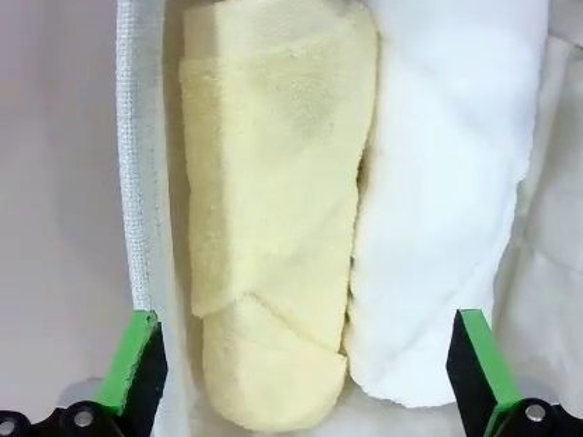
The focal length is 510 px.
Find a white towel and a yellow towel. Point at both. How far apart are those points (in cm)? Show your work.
White towel: pixel (446, 194), depth ≈ 19.3 cm
Yellow towel: pixel (277, 263), depth ≈ 20.8 cm
Offset in the image plane ≈ 7.2 cm
Depth offset = 20.8 - 19.3 = 1.5 cm
Straight-line distance = √(offset in the image plane² + depth offset²) = √(7.2² + 1.5²) = 7.4 cm
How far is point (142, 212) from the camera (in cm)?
14.5
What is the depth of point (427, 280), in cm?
21.4
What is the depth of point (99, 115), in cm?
25.4
